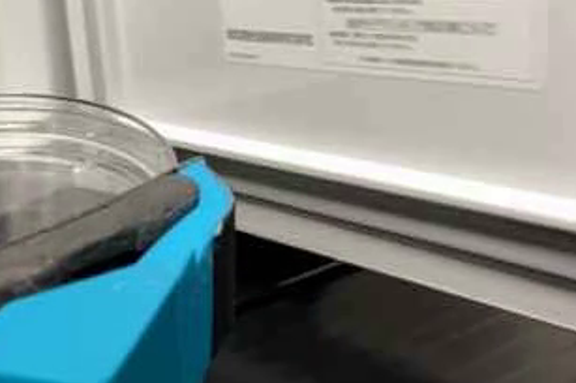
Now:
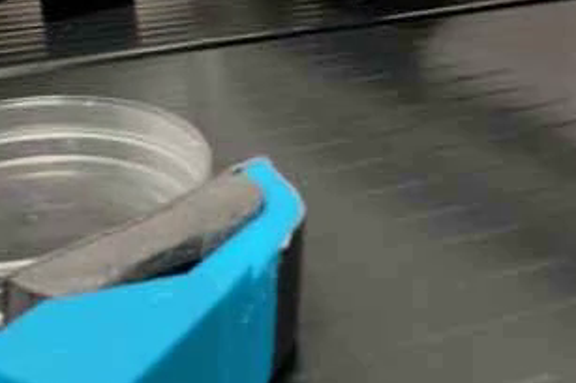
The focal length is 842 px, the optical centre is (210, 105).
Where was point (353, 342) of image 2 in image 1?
out of view
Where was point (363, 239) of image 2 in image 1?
out of view
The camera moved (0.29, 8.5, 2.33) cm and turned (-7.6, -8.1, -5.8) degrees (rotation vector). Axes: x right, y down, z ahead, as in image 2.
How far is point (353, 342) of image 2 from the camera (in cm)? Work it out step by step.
In image 1: out of view, so can't triangulate
Depth ≈ 16.7 cm
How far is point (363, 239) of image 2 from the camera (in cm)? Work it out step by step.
In image 1: out of view, so can't triangulate
Depth ≈ 20.6 cm
